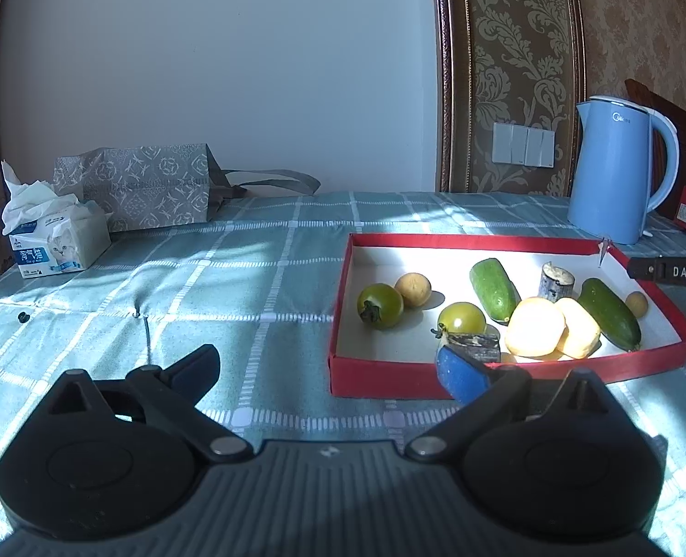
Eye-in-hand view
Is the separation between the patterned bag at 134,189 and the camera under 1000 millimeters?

yes

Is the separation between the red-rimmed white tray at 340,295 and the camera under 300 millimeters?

yes

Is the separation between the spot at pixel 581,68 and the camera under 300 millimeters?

no

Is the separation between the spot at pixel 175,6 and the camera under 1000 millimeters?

yes

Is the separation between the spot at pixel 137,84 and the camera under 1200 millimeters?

yes

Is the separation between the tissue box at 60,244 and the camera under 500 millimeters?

yes

